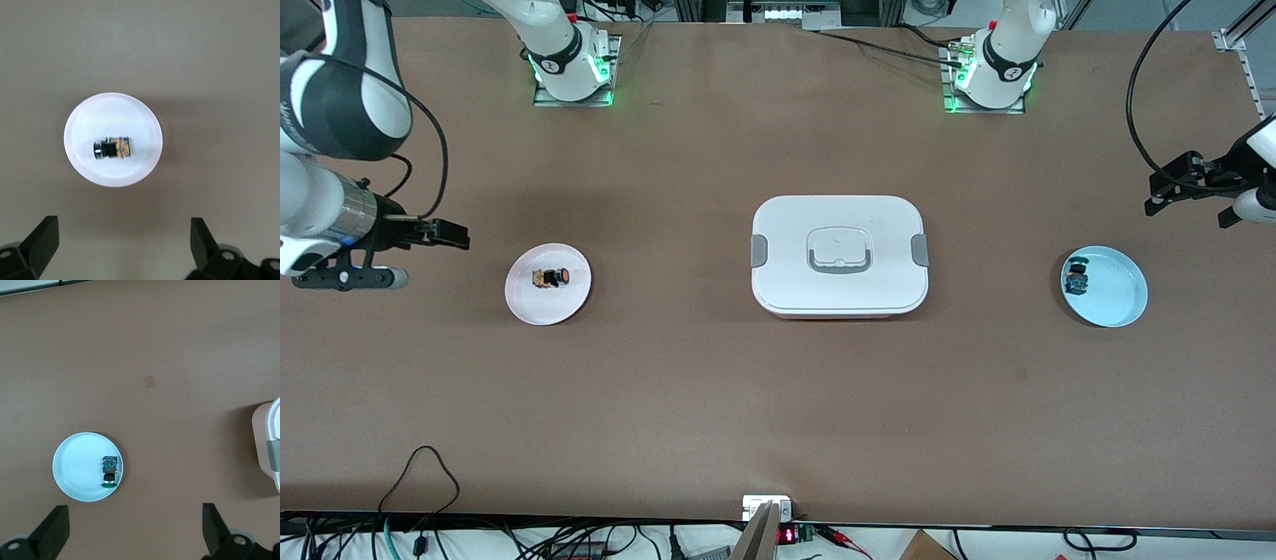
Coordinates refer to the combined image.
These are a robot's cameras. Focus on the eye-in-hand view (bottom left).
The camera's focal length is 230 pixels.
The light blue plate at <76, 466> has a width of 18cm.
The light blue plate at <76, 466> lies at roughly 60cm from the camera.
